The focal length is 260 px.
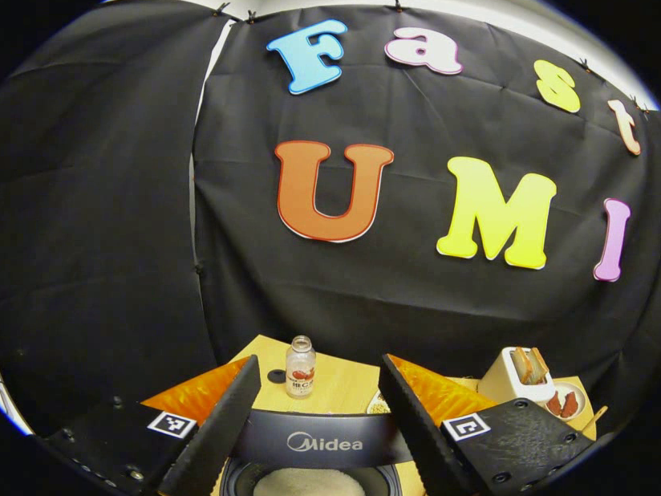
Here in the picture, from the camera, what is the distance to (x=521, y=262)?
0.540m

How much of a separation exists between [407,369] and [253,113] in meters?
0.785

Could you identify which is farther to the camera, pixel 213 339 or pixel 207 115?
pixel 213 339

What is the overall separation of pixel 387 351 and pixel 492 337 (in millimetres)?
312

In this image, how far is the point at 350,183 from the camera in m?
0.629

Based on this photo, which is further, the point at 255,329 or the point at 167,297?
the point at 255,329

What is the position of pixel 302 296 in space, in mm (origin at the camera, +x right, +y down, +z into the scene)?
(-78, 151, 690)

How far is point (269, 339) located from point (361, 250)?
1.236 ft

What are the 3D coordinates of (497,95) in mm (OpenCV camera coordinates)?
(448, -470, 456)

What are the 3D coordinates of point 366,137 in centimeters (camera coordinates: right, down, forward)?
(9.3, -32.2, 59.8)

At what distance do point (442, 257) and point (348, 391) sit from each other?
17.05 inches

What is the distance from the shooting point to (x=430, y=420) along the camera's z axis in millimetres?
71

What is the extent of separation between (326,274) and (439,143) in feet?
1.598

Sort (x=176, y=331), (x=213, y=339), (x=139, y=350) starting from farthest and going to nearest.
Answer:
1. (x=213, y=339)
2. (x=176, y=331)
3. (x=139, y=350)

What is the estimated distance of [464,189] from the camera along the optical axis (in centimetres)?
55.8

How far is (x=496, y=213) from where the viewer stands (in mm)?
546

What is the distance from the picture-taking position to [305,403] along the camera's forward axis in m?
0.449

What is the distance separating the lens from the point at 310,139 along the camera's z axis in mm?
630

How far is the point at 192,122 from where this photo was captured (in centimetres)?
60.0

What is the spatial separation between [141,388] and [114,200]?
0.664 metres

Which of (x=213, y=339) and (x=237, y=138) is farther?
(x=213, y=339)

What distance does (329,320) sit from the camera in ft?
2.240

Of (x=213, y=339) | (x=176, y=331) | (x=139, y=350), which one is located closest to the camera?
(x=139, y=350)
